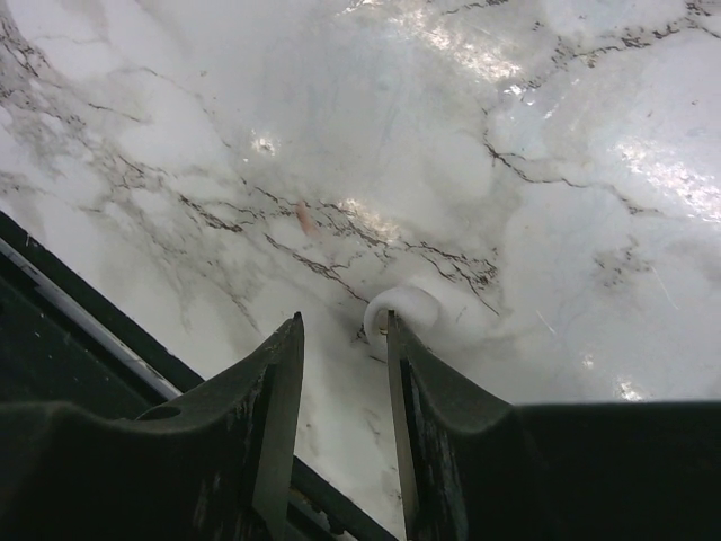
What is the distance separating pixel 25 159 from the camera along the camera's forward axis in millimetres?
199

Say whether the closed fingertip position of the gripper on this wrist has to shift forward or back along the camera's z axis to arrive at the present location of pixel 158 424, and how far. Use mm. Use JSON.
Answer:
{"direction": "back", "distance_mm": 85}

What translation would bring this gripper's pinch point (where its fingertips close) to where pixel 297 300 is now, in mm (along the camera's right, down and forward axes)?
(-20, -9, 24)

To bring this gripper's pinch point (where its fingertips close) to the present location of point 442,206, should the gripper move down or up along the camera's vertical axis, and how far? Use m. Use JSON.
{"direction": "up", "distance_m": 0.042}

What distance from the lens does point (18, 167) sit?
202mm

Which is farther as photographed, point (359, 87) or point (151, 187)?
point (151, 187)

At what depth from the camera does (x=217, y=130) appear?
0.17m

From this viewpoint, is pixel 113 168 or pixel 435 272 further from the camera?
pixel 113 168

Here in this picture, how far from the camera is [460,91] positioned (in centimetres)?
13.8

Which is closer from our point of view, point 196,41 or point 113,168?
point 196,41

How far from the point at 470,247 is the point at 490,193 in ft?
0.06

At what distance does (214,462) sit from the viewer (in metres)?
0.06

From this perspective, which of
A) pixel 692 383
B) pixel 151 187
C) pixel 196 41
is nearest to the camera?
pixel 692 383

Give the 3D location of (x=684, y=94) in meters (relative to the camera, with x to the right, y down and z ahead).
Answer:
(0.088, -0.049, 0.120)

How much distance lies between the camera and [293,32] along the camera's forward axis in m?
0.15

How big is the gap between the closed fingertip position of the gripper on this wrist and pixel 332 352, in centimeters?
2.8

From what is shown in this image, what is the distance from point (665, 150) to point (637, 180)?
1.1 cm

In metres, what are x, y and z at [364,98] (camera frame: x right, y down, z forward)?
(0.000, -0.058, 0.147)

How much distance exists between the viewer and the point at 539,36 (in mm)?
127

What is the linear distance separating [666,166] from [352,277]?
0.10 meters

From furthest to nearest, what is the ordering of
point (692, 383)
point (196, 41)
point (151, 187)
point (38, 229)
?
point (38, 229)
point (151, 187)
point (196, 41)
point (692, 383)

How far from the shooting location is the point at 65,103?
0.607 ft

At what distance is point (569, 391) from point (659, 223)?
61 mm

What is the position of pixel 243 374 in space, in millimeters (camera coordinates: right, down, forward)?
(-26, 23, 98)

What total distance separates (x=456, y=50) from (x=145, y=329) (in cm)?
17.3

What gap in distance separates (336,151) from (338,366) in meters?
0.08

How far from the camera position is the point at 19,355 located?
233 mm
